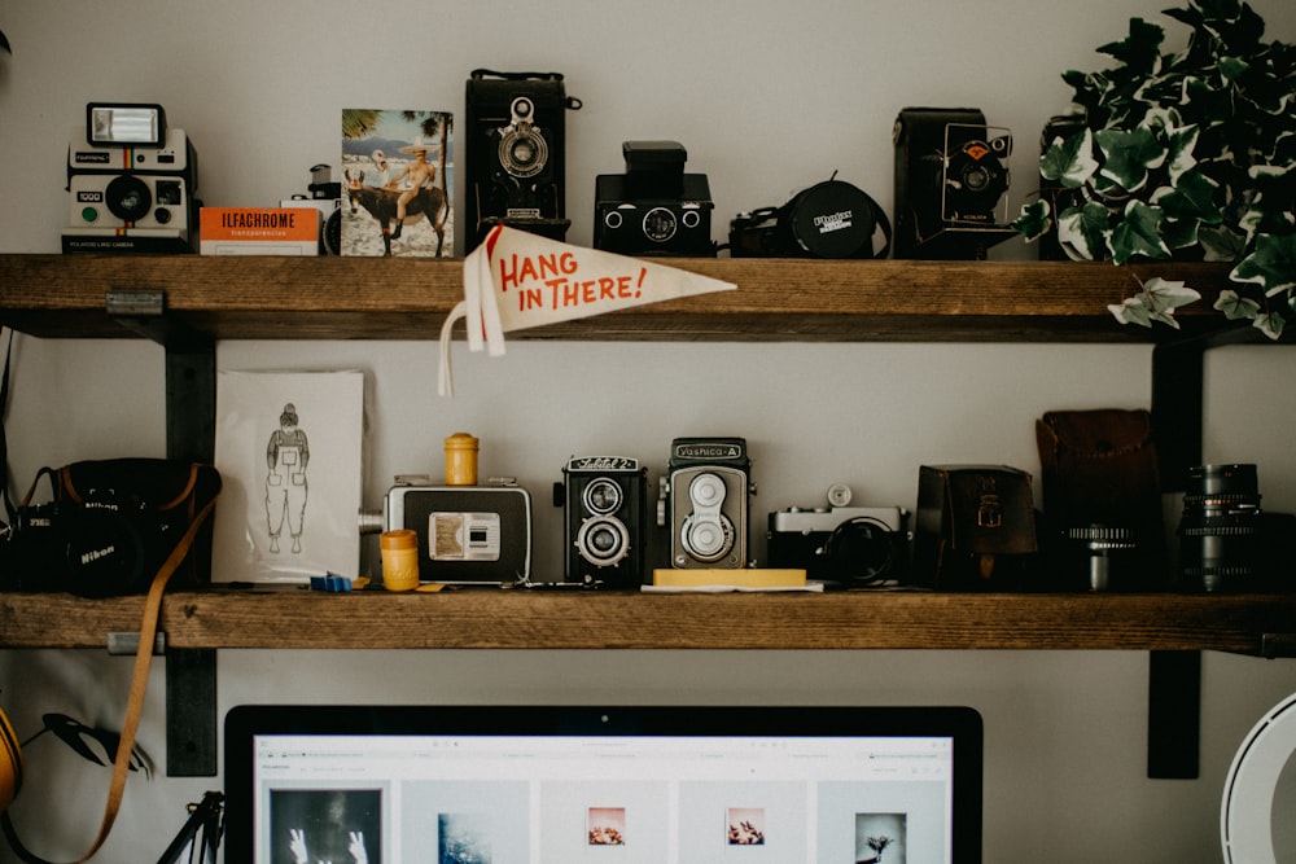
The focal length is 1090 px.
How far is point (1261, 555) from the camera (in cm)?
100.6
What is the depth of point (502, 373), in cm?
116.3
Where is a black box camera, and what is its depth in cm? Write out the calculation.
Pixel: (516, 153)
Endpoints: (516, 73), (516, 227)
Size in the image = 227 − 73 = 154 px
Physical size ≈ 15.3 cm
Depth = focal length × physical size / size in the image = 1090 × 15.3 / 154 = 108.3 cm
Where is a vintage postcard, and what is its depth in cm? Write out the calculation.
Pixel: (397, 183)
Endpoints: (394, 112), (401, 255)
Size in the image = √((401 − 394)² + (255 − 112)²) = 143 px
Physical size ≈ 13.6 cm
Depth = focal length × physical size / size in the image = 1090 × 13.6 / 143 = 103.7 cm
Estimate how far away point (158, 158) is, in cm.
104.7
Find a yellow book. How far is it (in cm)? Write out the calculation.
Pixel: (731, 578)
Endpoints: (652, 578), (805, 578)
Size in the image = 805 − 652 = 153 px
Physical size ≈ 14.0 cm
Depth = focal length × physical size / size in the image = 1090 × 14.0 / 153 = 99.7 cm
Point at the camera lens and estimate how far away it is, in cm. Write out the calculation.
Pixel: (1220, 527)
Endpoints: (1213, 590), (1226, 465)
Size in the image = √((1226 − 1213)² + (590 − 465)²) = 126 px
Physical size ≈ 11.5 cm
Depth = focal length × physical size / size in the image = 1090 × 11.5 / 126 = 99.5 cm
